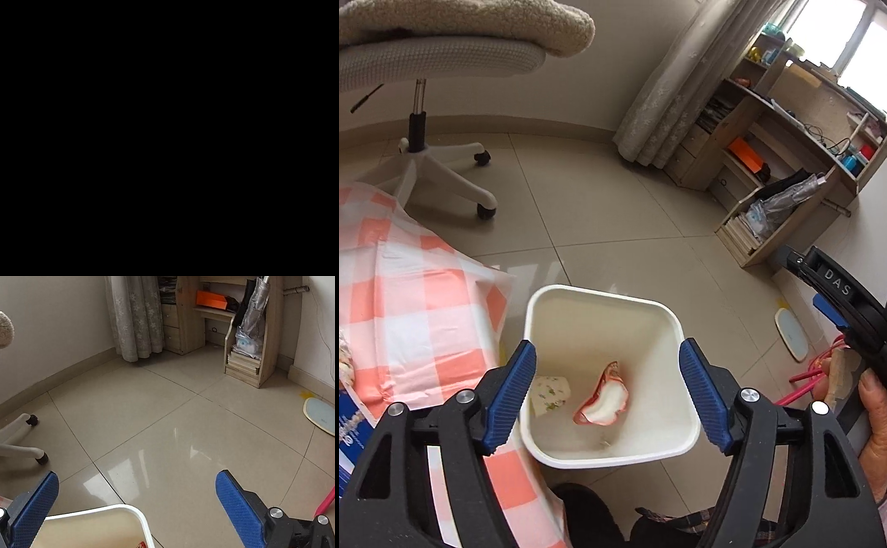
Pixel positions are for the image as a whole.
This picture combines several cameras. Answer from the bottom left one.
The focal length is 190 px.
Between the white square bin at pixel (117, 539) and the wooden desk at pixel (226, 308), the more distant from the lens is the wooden desk.
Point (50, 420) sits 88.4 cm from the camera.
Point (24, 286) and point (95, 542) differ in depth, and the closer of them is point (95, 542).
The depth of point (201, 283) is 116.3 cm.
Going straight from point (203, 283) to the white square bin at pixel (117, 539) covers 152.0 cm.
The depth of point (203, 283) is 118.0 cm.
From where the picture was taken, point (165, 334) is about 133.0 cm away.
